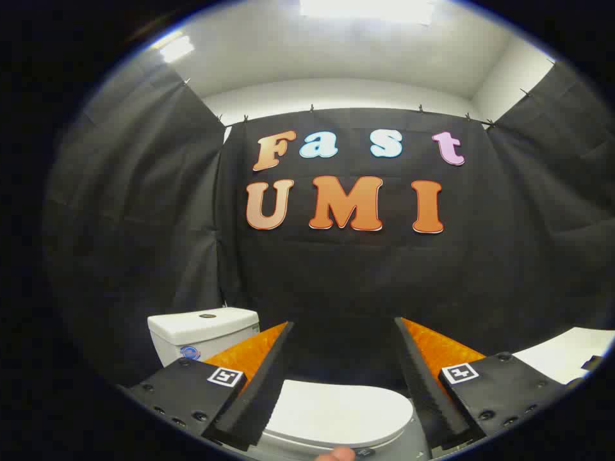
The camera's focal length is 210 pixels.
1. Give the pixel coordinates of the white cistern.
202,329
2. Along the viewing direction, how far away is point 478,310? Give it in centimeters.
78.4 centimeters
